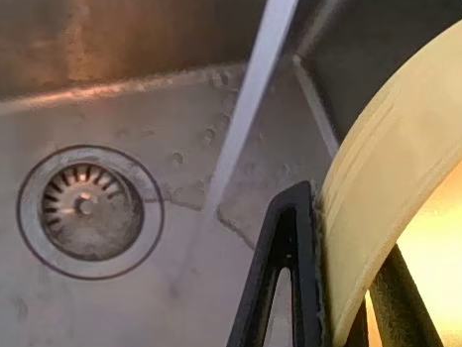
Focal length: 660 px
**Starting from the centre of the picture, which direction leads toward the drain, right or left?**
left

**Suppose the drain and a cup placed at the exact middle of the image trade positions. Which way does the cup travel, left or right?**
left

